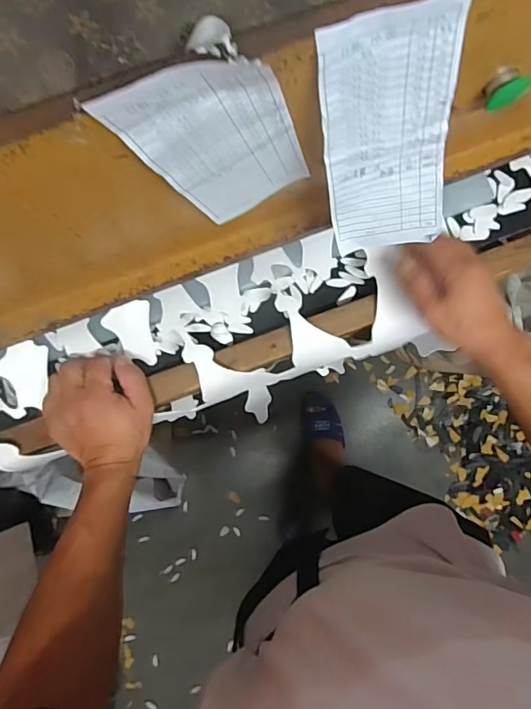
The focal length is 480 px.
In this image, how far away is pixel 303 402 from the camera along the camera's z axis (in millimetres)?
1441

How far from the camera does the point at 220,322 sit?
1.878 feet

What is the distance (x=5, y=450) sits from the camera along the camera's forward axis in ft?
1.832

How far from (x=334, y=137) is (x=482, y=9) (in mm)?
116

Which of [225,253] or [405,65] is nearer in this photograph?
[405,65]

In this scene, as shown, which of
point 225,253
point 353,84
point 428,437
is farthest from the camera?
point 428,437

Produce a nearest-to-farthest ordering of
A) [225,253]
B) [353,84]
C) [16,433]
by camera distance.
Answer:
[353,84], [225,253], [16,433]

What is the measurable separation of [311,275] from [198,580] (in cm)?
116.8

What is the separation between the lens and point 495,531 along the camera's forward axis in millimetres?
1383

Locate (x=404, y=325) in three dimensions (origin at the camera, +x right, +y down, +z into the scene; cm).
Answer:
(17.1, -3.6, 57.4)

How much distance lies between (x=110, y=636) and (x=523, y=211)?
0.611 metres

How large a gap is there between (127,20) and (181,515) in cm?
137.5

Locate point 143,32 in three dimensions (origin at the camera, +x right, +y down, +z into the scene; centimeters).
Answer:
(-7.1, -18.9, 27.6)

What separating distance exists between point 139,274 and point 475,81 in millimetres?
361

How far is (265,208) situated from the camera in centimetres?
47.9

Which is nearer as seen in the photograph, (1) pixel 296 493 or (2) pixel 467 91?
(2) pixel 467 91

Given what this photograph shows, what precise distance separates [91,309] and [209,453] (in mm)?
1004

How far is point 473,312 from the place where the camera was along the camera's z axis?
0.439 metres

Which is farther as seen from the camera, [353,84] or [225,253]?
[225,253]

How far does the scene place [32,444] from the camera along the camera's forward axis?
569 mm

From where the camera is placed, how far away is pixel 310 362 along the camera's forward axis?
1.893ft

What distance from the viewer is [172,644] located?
4.645ft

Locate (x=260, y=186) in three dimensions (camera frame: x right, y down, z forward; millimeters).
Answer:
(-3, -144, 402)
